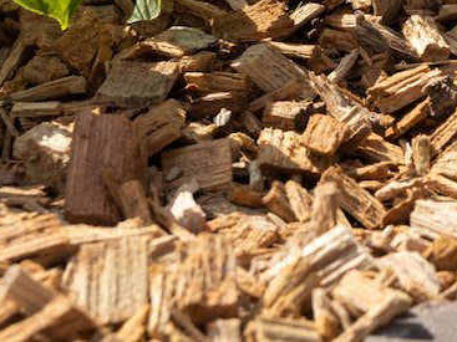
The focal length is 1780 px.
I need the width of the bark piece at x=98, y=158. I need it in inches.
1.2 inches
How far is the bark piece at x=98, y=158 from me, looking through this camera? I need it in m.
0.694 metres
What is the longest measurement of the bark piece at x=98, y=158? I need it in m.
0.043 metres
